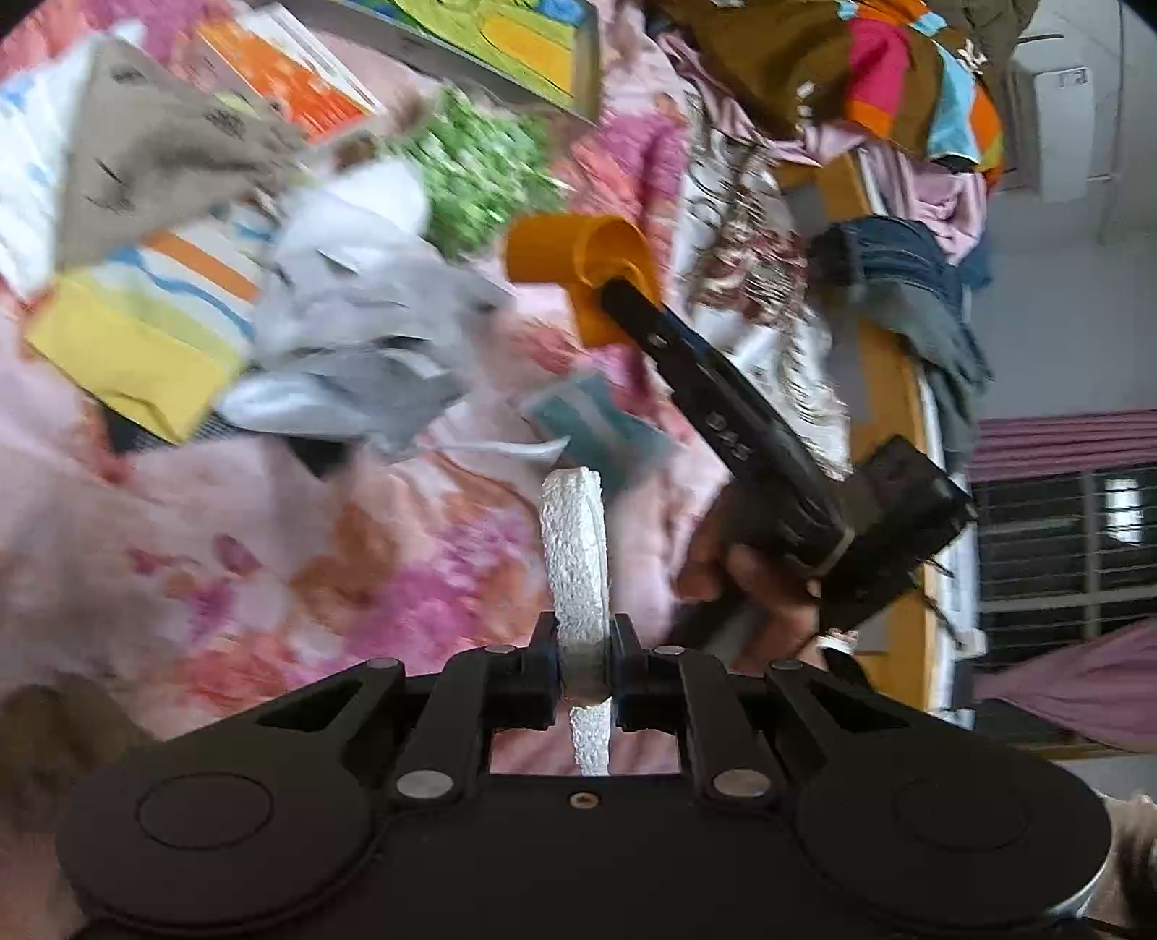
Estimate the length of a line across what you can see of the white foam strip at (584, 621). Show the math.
Physical size ≈ 1.2 cm
Opposite edges: (557, 624), (609, 620)
Size in the image = √((609 - 557)² + (624 - 620)²) = 52 px
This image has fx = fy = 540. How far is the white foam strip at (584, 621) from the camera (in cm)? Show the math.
Depth = focal length · physical size / size in the image = 540 · 1.2 / 52 = 12.5 cm
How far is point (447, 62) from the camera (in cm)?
29.9
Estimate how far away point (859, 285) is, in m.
0.491
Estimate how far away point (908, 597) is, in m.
0.499
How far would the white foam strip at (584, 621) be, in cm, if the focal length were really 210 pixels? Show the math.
Depth = focal length · physical size / size in the image = 210 · 1.2 / 52 = 4.8 cm
